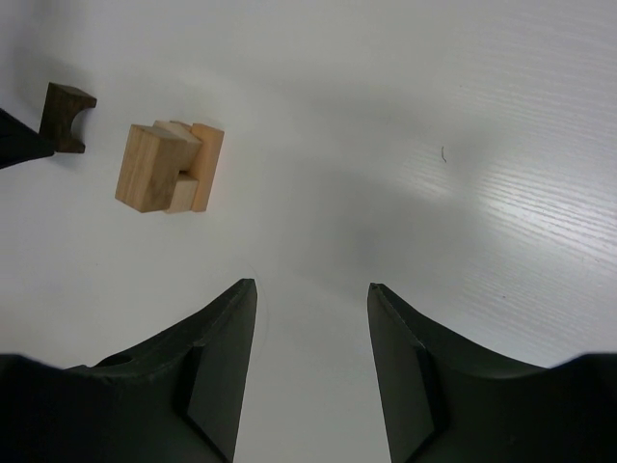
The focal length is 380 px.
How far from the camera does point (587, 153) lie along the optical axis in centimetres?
24.0

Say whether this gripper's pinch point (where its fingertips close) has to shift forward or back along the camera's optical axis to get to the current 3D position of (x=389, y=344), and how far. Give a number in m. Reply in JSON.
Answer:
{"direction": "back", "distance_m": 0.047}

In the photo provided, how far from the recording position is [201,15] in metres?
0.320

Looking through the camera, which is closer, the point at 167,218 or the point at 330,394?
the point at 330,394

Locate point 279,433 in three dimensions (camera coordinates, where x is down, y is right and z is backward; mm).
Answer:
(187, -35, -357)

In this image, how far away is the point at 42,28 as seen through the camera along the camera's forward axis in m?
0.384

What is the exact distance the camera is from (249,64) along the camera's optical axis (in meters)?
0.312

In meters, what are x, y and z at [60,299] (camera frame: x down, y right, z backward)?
(0.074, -0.298, -0.439)

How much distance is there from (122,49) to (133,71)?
0.024 m

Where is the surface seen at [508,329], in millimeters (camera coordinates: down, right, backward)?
(67, 139, -272)

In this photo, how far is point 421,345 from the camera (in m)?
0.083

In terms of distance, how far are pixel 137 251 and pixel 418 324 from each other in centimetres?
35.6

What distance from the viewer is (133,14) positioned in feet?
1.129

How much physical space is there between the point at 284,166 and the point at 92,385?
0.281m

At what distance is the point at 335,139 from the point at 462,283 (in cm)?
14.5

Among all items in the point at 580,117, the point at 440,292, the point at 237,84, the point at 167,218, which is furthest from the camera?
the point at 167,218

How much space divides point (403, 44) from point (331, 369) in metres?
0.263

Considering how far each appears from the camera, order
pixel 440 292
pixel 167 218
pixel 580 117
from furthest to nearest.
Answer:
pixel 167 218 > pixel 440 292 > pixel 580 117

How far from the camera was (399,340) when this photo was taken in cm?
9.1

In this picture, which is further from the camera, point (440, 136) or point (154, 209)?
point (154, 209)

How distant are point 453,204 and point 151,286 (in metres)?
0.299

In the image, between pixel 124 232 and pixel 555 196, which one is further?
pixel 124 232

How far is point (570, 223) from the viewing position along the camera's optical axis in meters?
0.249

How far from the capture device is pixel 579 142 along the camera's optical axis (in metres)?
0.240

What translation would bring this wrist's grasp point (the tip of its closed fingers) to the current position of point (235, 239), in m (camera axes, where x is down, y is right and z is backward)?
(-0.018, -0.069, -0.193)

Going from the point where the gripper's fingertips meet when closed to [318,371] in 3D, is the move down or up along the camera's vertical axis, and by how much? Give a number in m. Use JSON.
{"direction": "down", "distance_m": 0.097}

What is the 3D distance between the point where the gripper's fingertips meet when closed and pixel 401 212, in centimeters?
15.8
